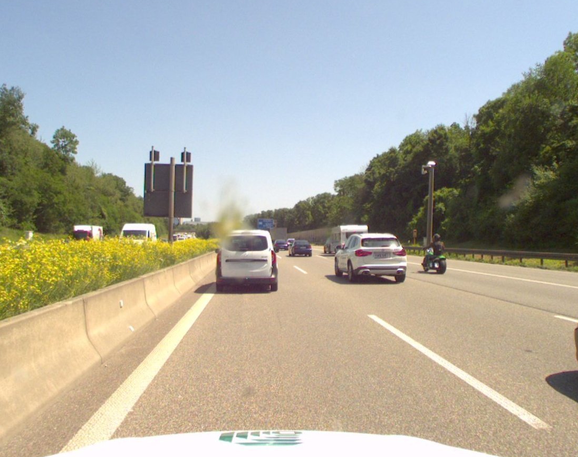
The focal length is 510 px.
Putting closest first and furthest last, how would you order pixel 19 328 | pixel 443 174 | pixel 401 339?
pixel 19 328 → pixel 401 339 → pixel 443 174

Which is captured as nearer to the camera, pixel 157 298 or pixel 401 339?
pixel 401 339

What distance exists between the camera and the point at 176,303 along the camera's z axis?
39.0 feet

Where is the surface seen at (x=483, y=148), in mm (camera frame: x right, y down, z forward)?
(20620, -8438, 56669)

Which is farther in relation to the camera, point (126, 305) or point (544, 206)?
point (544, 206)

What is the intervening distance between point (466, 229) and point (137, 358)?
5424cm

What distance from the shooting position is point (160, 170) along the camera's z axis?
1904cm

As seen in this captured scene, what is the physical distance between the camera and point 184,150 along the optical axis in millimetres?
18897

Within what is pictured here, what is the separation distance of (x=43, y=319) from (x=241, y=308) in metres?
6.49

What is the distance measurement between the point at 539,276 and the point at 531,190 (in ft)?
76.4

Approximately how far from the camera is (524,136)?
46057 mm

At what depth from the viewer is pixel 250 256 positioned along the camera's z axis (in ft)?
46.4

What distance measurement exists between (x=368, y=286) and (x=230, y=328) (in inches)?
324

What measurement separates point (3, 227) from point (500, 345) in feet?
235

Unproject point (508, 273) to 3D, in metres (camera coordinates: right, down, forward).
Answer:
(8.84, 1.82, 21.46)

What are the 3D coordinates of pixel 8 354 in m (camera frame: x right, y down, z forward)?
(-2.38, 1.05, 4.14)

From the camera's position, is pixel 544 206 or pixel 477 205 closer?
pixel 544 206

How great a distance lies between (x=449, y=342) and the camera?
748cm

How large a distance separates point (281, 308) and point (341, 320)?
212 centimetres

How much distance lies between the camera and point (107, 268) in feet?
24.4

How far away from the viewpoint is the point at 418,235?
71333 millimetres

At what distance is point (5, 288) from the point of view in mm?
4452

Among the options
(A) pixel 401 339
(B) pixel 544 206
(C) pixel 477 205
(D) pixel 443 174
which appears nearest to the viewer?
(A) pixel 401 339
